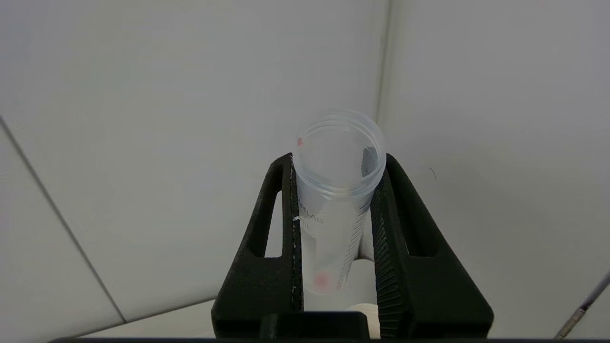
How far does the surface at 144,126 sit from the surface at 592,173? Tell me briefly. Roughly 0.385 metres in a straight line.
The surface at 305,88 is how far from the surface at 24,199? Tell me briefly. Looks like 0.330 metres.
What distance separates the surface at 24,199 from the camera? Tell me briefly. Somewhere near 0.330 metres.
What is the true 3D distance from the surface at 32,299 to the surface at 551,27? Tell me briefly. Estimated: 0.610 metres.
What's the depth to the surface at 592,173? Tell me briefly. I'd estimate 0.198 metres.
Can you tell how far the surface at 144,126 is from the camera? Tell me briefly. Close to 0.330 metres.
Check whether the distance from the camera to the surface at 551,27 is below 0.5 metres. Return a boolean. true
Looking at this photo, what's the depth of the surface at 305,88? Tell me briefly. Close to 0.370 metres.
